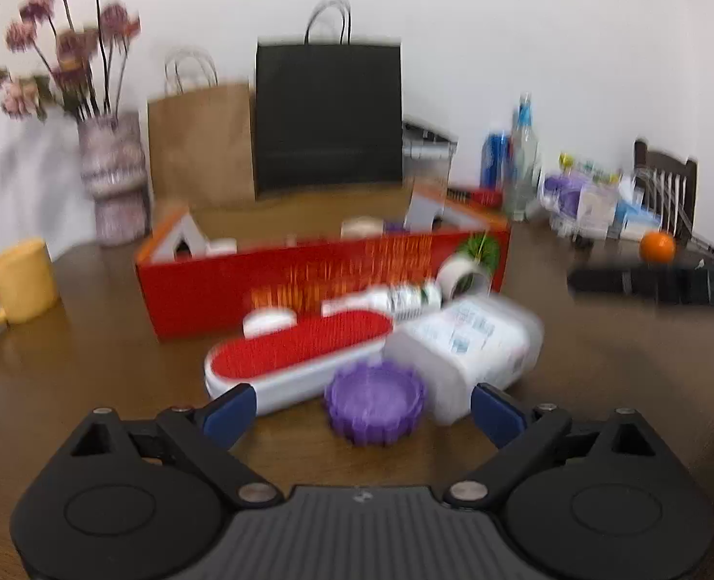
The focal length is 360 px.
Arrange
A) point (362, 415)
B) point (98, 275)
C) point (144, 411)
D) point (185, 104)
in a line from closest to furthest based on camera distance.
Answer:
point (362, 415)
point (144, 411)
point (98, 275)
point (185, 104)

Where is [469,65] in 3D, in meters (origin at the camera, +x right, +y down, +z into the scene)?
(0.250, -0.508, 0.674)

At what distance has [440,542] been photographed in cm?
4.5

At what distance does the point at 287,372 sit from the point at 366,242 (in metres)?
0.13

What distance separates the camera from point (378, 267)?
297mm

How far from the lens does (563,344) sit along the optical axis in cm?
26.4

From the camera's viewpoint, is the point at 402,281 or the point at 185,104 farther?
the point at 185,104

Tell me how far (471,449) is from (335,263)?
171mm

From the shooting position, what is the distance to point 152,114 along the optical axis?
54.8 cm

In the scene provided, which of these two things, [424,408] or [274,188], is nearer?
[424,408]

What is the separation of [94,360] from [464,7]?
3.004ft

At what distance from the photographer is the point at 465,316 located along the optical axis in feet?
0.72

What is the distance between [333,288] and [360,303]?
0.03m

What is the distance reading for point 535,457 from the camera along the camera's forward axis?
2.69 inches

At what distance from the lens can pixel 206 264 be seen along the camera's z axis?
25.3 centimetres

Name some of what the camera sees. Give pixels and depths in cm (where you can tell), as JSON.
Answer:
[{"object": "tape roll", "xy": [461, 278], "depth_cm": 30.2}, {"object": "slim white tube", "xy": [391, 299], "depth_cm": 28.3}, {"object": "red-and-white brush", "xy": [299, 353], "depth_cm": 21.2}, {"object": "red cardboard box", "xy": [318, 285], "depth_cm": 28.8}, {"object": "yellow mug", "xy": [18, 282]}, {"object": "purple cap", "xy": [375, 403], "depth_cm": 18.5}]

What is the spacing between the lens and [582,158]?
0.83m

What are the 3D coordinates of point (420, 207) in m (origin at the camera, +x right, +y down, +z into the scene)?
(0.089, -0.115, 0.493)
